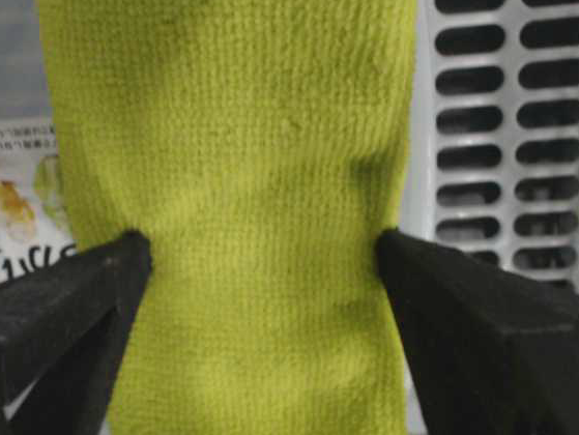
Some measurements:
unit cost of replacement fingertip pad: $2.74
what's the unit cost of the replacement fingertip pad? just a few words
$2.74 per pad
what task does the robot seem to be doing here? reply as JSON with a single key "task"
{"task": "picking up or handling a yellow-green cloth"}
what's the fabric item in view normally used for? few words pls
wiping and cleaning surfaces
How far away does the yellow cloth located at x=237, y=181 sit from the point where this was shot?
15.9 cm.
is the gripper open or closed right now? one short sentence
The gripper is open, with its fingers apart on either side of the fabric.
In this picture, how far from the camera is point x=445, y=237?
23.2 cm.
